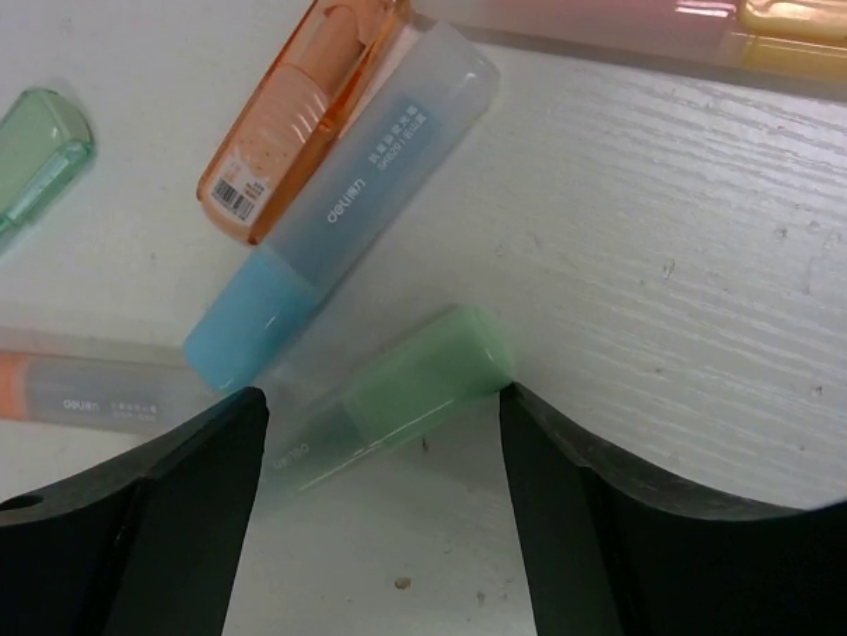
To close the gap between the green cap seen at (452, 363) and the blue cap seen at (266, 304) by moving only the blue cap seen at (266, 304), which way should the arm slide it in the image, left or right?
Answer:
right
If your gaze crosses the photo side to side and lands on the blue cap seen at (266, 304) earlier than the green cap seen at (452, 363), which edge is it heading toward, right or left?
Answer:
right
